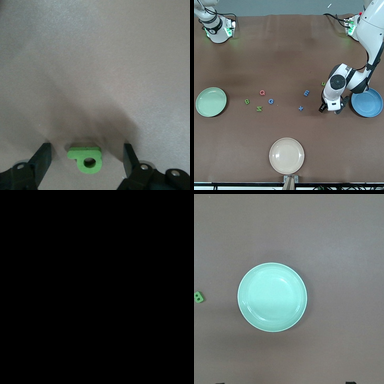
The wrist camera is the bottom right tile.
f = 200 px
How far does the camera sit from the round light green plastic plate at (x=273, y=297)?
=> 59.6 cm
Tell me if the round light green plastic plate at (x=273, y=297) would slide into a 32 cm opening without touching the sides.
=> yes
